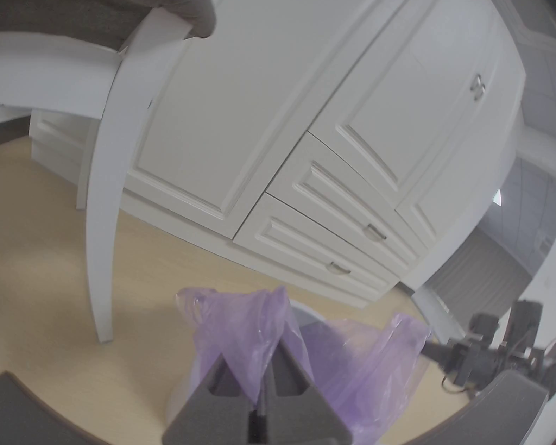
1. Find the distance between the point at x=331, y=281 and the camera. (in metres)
about 0.697 m
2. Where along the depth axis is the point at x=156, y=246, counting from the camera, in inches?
about 17.0 in
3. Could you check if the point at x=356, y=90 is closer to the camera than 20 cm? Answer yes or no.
no
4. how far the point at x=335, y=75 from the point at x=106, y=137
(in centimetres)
about 46.4 cm
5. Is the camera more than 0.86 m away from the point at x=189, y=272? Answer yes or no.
no
